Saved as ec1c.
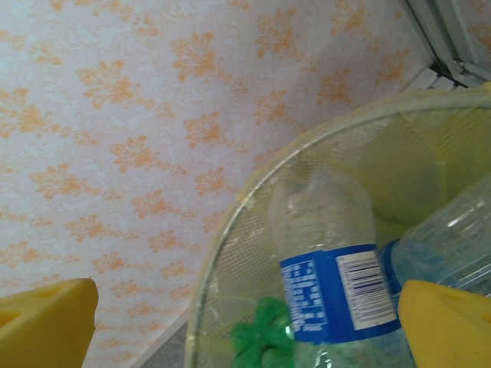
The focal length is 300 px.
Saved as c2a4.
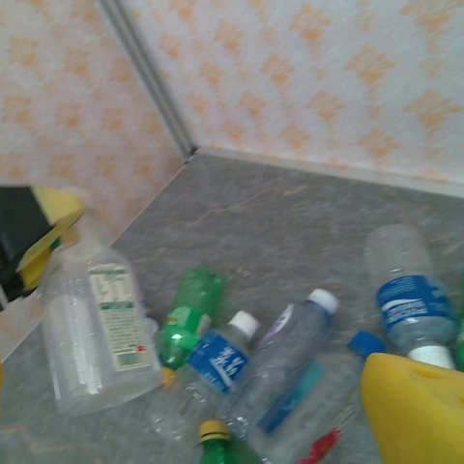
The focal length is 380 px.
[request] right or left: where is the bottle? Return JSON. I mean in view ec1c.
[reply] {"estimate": "right"}
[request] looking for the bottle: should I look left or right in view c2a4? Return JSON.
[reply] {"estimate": "left"}
